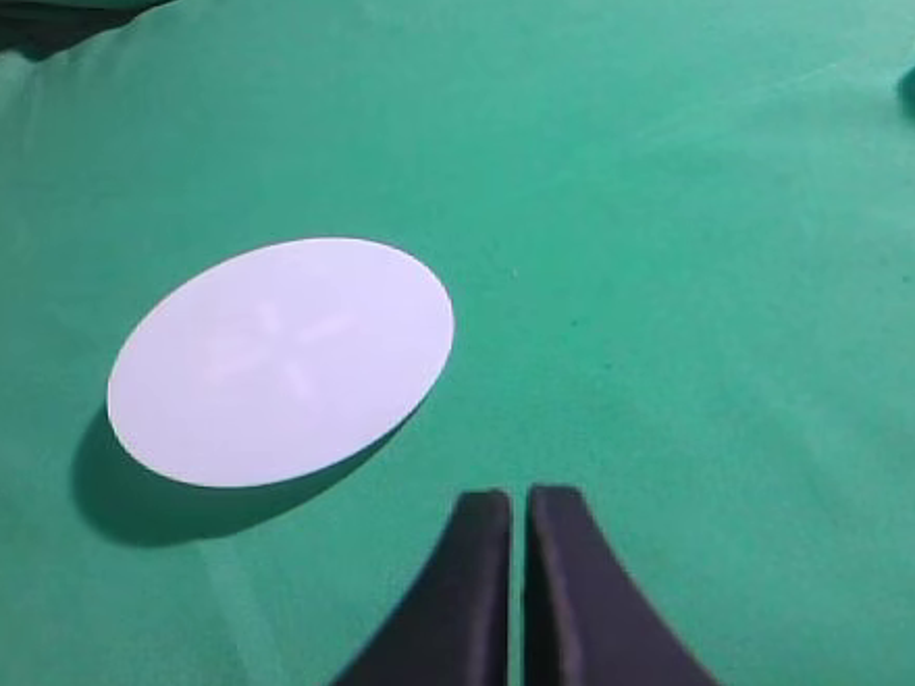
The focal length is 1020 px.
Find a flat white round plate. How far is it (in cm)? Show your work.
Location: (279, 360)
Edges: (108, 420), (452, 305)
Apparent span = √((452 − 108)² + (420 − 305)²) = 363 px
Actual span ≈ 11.6 cm
Depth = focal length × actual span / apparent span = 1020 × 11.6 / 363 = 32.6 cm
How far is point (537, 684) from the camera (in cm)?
9.6
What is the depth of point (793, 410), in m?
0.27
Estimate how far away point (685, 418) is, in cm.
27.8
